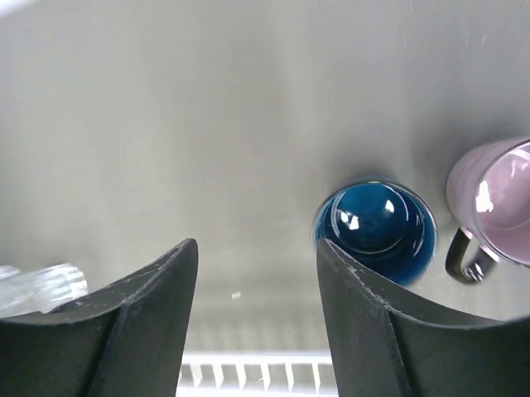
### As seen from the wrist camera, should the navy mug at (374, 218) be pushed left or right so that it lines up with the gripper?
left

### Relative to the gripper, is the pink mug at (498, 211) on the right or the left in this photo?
right

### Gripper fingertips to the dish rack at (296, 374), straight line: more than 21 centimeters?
Yes.

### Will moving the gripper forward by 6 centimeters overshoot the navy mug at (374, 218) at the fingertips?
No.

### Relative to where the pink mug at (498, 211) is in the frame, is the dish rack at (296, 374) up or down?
down

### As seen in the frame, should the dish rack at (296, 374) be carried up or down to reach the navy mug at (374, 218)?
up

